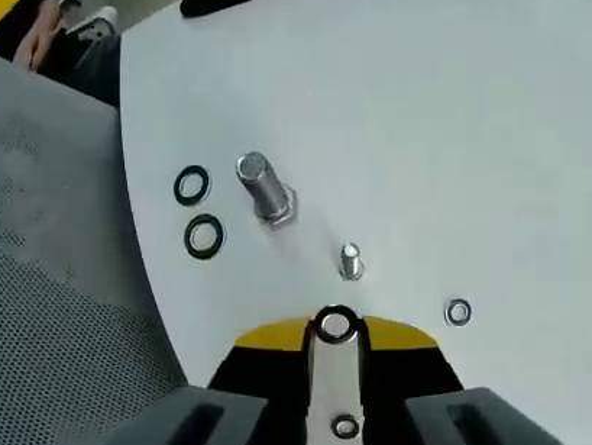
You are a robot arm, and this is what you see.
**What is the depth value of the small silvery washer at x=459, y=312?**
7.2 in

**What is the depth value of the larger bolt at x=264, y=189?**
6.9 in

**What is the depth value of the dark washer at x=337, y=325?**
4.9 in

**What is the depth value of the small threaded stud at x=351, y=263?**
6.3 in

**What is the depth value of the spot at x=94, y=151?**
10.6 in

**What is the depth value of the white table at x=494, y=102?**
8.8 in

